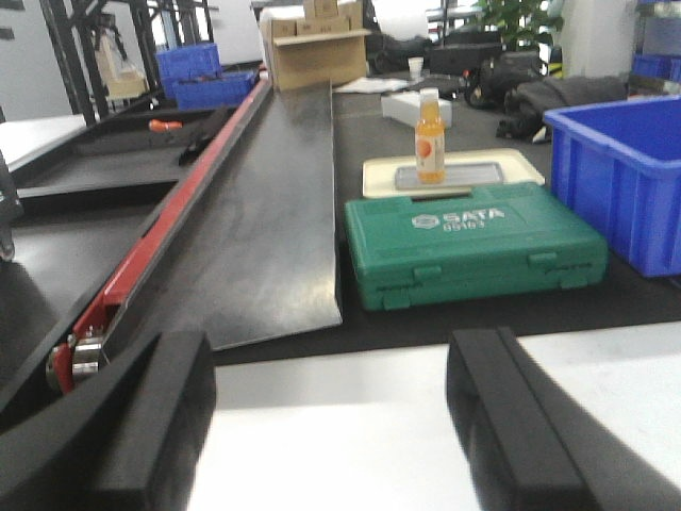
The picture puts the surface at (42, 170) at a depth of 2.1 m.
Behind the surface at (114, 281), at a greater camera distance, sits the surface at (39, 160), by 1.2 m.
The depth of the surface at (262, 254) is 0.9 m.
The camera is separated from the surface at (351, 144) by 1.6 m.
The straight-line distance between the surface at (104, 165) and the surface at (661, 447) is 2.1 m.
